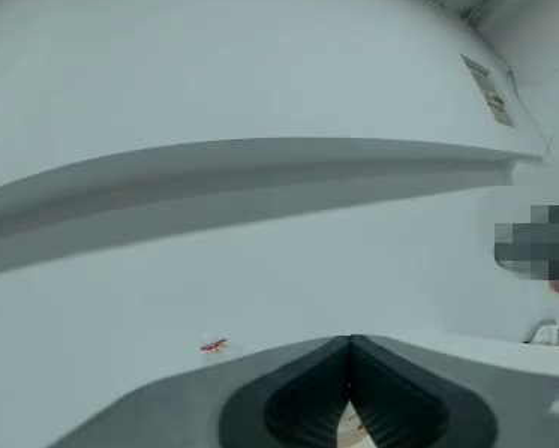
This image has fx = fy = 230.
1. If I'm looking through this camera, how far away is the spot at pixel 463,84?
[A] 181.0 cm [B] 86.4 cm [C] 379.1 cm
B
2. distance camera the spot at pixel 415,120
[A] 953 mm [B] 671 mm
B
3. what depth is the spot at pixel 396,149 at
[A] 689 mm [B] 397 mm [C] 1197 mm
A
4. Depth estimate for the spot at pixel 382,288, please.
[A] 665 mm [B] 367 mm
A
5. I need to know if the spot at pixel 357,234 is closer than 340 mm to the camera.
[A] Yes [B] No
B
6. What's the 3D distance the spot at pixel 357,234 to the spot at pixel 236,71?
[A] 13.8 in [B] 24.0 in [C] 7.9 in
B
